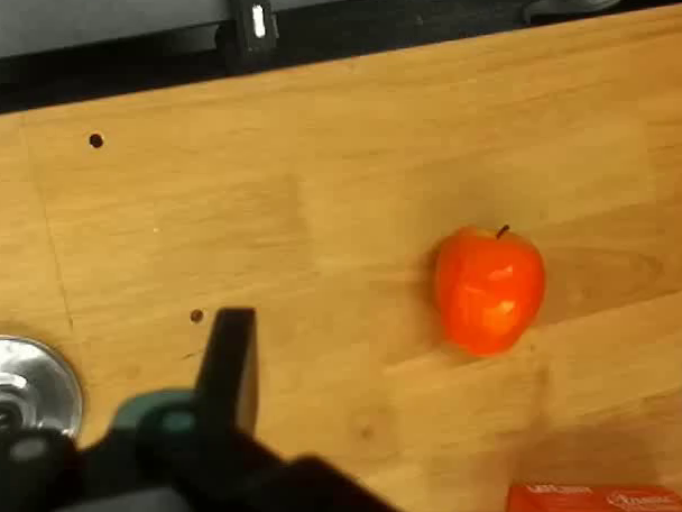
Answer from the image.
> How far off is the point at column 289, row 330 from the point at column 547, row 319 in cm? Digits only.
20
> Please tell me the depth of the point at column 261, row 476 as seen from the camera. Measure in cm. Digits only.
10
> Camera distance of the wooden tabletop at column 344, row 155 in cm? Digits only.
56
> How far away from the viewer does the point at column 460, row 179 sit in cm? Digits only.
59
